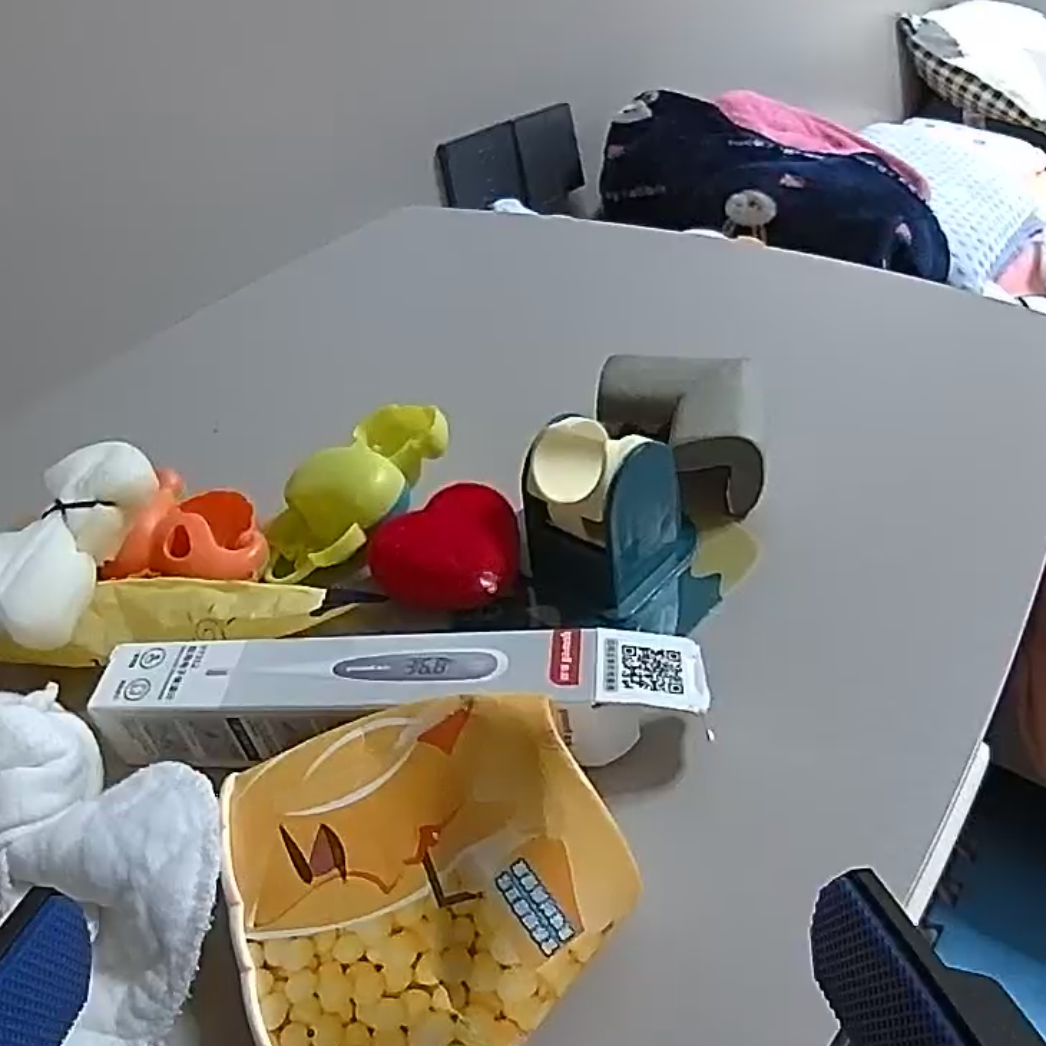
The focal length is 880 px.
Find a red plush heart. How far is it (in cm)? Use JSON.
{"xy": [452, 553], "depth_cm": 26.0}
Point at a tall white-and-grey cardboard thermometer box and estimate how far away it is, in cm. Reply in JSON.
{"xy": [198, 702], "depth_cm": 22.6}
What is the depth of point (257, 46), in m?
0.47
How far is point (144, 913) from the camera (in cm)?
18.4
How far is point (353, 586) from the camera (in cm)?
29.3
